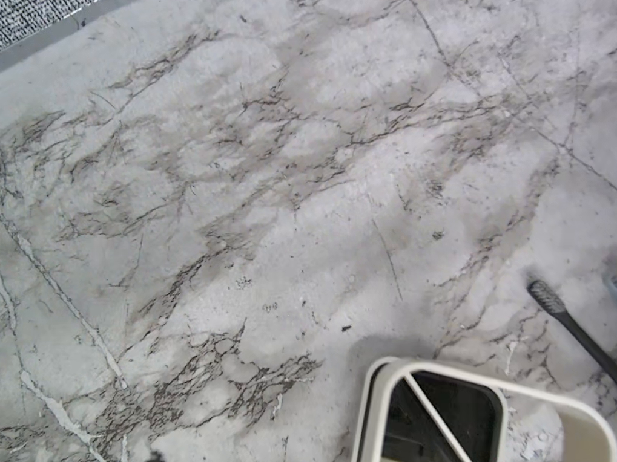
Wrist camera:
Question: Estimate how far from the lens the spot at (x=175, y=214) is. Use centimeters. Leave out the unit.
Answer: 28.9

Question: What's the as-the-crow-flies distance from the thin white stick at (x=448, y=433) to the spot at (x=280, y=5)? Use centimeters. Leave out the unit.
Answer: 30.6

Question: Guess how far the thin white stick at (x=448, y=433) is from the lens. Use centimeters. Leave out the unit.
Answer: 23.8

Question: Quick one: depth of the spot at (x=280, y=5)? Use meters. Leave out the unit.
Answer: 0.324

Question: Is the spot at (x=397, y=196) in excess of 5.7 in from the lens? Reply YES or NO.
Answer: YES.

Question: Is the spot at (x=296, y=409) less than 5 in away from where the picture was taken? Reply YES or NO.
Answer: NO.

